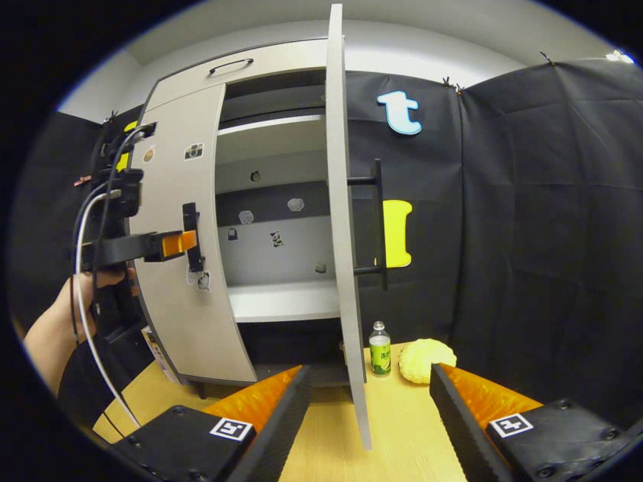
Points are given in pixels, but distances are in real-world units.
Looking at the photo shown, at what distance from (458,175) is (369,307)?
61.0 cm

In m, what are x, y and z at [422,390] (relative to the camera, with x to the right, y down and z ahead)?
(0.260, 0.469, 0.514)

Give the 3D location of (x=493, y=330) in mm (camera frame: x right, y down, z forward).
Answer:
(697, 418, 761)

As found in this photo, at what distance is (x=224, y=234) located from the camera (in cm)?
74.7

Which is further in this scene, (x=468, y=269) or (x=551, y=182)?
(x=468, y=269)

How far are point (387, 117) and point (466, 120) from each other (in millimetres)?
369

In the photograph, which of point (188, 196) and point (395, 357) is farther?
point (395, 357)

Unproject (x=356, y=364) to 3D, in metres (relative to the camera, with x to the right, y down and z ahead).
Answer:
(0.031, 0.141, 0.216)

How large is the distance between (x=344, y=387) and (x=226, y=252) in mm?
595

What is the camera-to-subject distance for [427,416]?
15.94 inches

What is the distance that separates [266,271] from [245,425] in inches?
28.06

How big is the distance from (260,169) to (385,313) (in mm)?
669

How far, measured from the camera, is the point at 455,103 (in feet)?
2.391

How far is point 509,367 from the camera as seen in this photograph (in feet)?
2.082

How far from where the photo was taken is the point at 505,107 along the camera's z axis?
0.618m

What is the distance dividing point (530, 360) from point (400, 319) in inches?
22.31

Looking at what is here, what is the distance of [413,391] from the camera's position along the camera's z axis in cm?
51.8

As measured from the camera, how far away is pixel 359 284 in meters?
0.750

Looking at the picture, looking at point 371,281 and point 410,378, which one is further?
point 371,281

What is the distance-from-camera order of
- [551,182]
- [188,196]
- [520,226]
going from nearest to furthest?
[188,196] < [551,182] < [520,226]

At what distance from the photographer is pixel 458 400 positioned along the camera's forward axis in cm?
7.5

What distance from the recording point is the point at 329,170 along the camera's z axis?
0.194 m

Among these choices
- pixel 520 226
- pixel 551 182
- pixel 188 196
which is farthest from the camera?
pixel 520 226
